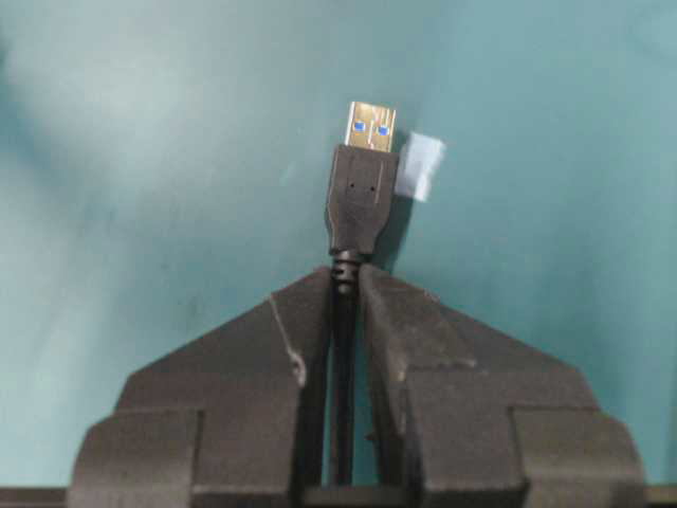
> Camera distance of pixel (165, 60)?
It's roughly 17.2 cm from the lens.
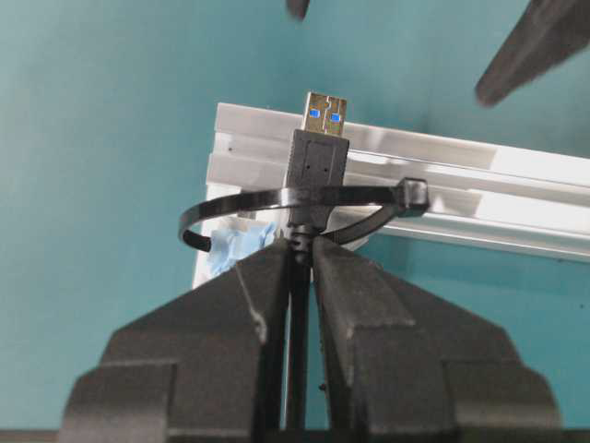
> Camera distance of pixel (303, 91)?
It's roughly 22.2 cm from the lens.
